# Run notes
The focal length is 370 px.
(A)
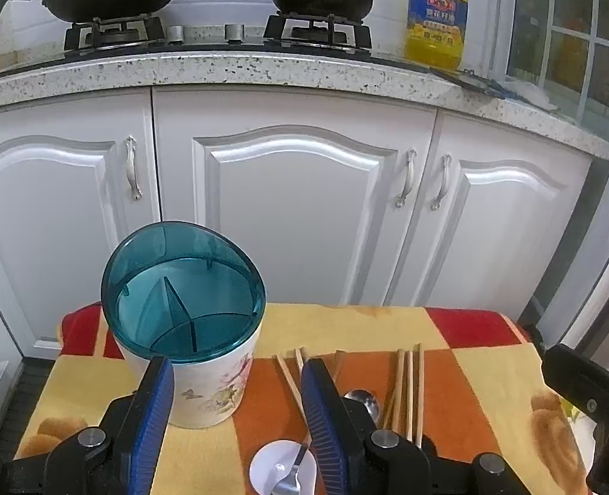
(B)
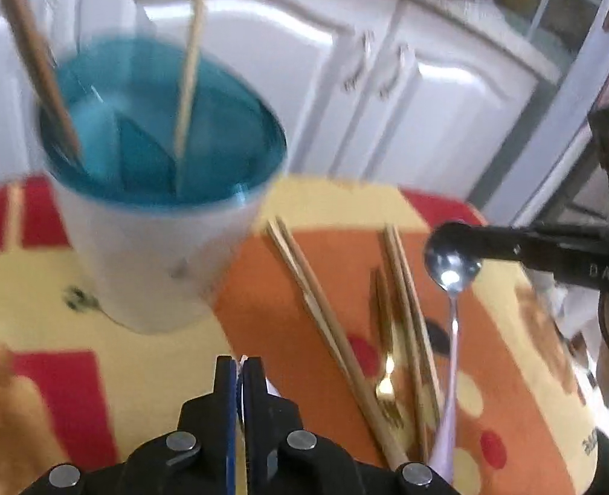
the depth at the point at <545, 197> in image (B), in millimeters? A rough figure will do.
831 mm
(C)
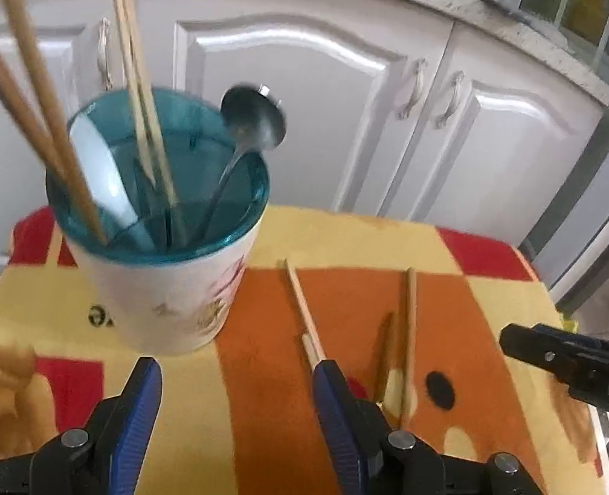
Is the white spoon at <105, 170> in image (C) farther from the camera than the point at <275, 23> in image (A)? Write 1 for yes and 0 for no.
0
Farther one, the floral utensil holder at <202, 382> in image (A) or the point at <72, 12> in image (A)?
The point at <72, 12> in image (A)
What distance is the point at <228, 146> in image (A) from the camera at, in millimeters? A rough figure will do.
547 mm
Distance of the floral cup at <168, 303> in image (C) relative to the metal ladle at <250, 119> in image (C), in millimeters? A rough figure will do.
108 mm
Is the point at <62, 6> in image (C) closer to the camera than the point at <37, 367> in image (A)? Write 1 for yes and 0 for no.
1
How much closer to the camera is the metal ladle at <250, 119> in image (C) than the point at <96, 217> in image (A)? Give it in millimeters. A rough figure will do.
381 mm
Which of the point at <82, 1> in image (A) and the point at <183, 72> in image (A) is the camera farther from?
The point at <82, 1> in image (A)
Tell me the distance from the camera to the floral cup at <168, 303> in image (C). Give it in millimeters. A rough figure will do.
179 mm
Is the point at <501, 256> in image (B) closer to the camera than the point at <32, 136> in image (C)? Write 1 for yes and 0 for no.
0
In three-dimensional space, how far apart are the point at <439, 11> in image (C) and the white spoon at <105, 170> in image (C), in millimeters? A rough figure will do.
488 mm
